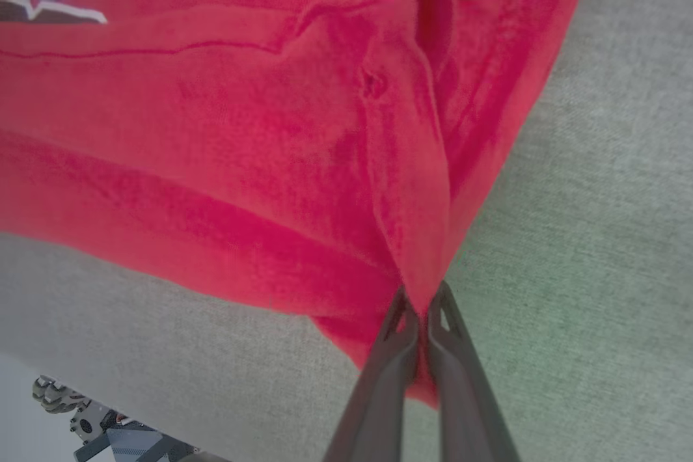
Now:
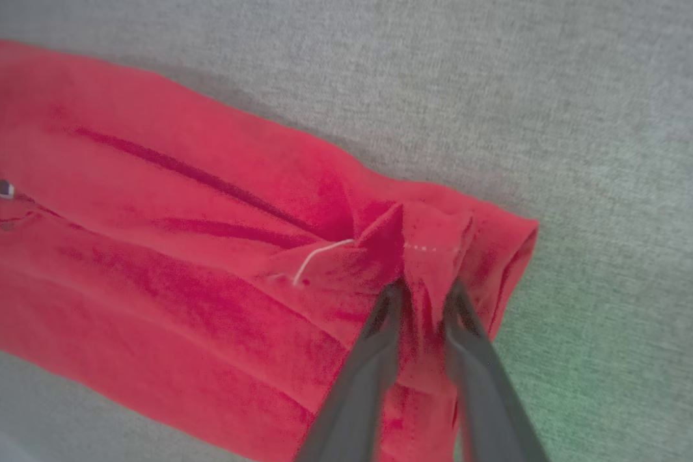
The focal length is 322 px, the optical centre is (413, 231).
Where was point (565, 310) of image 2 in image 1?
[615, 105]
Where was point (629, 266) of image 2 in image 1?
[690, 51]
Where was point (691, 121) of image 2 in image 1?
out of view
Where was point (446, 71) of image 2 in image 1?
out of view
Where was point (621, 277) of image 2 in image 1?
[680, 64]
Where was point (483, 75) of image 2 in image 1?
out of view
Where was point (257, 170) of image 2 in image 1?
out of view
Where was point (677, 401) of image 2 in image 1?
out of view
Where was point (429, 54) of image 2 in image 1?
out of view
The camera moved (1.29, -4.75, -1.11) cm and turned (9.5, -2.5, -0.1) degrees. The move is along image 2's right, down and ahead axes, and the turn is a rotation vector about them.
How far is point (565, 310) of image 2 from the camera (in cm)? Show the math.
In image 1: (615, 105)
Lens distortion: small
With the camera's turn undone = (615, 105) rotated by (-9.5, 2.5, 0.1) degrees = (625, 161)
Disparity in y = 161 - 310 = -149 px
Pixels from centre = 161 - 231 = -70 px
Depth = (focal length * move down - pixels from centre * move ahead) / disparity = (322 * (-4.75) - (-70) * (-1.11)) / (-149) = (-1529.5 - 77.7) / (-149) = -1607.2 / (-149) = 10.8 cm
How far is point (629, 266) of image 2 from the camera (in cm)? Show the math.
In image 1: (690, 51)
Lens distortion: too large to triangulate
Depth by eye ≈ 10.3 cm
